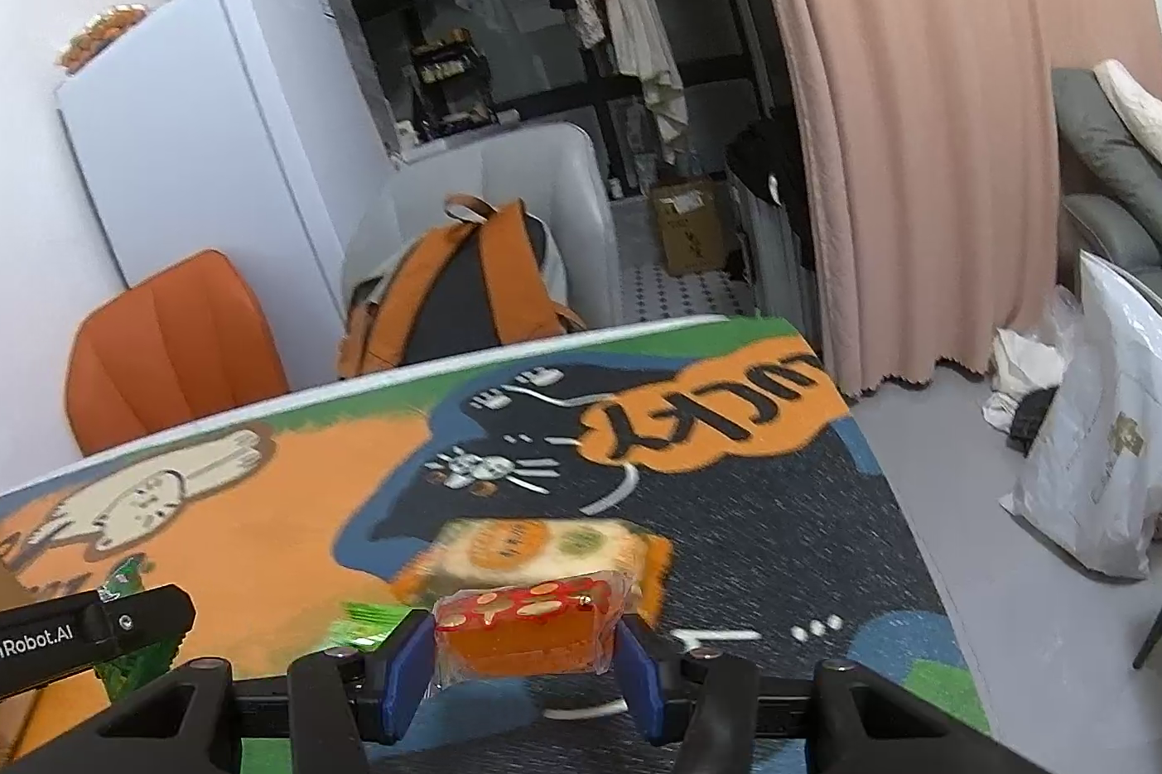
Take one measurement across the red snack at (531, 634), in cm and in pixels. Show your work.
Actual size ≈ 2.1 cm
Edge pixels: (528, 587), (535, 675)
Size in the image = sqrt((535 - 528)^2 + (675 - 587)^2) = 88 px
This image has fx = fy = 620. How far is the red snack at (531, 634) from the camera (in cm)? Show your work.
Distance = focal length * actual size / size in the image = 620 * 2.1 / 88 = 14.8 cm
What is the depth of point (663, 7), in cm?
233.1
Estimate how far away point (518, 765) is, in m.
0.183
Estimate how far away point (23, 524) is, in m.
0.541
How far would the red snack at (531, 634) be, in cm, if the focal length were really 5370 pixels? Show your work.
Distance = focal length * actual size / size in the image = 5370 * 2.1 / 88 = 128.1 cm
